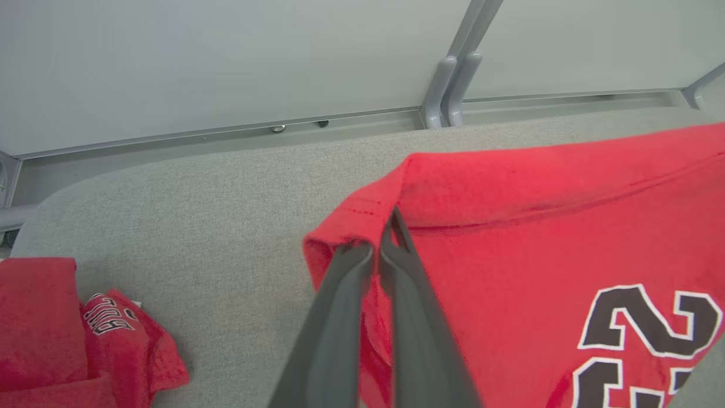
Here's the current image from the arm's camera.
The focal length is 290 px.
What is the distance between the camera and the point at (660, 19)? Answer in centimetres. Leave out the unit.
59.8
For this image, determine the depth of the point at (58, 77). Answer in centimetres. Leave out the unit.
42.8
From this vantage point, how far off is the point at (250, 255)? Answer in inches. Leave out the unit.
11.4
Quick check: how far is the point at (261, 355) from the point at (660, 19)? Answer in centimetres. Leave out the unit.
101.3
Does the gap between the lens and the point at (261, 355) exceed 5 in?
yes
